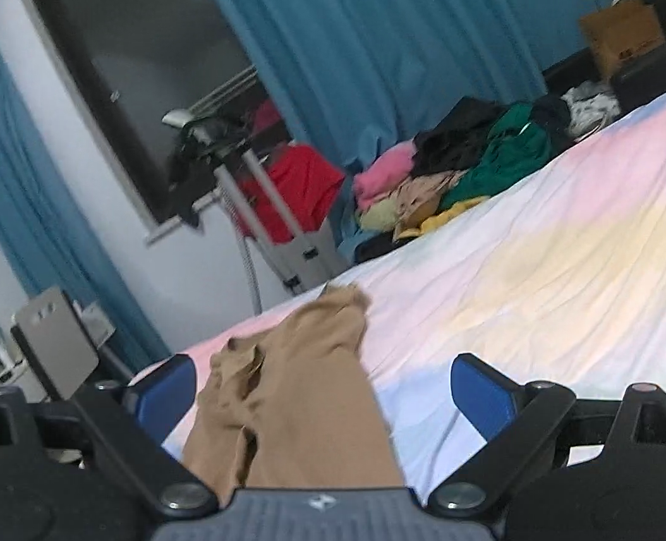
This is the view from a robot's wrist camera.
farther target (pixel (24, 341), pixel (16, 84))	Pixel (16, 84).
pixel (530, 157) camera range	1.2 metres.
pixel (327, 105) depth value	1.6 metres.
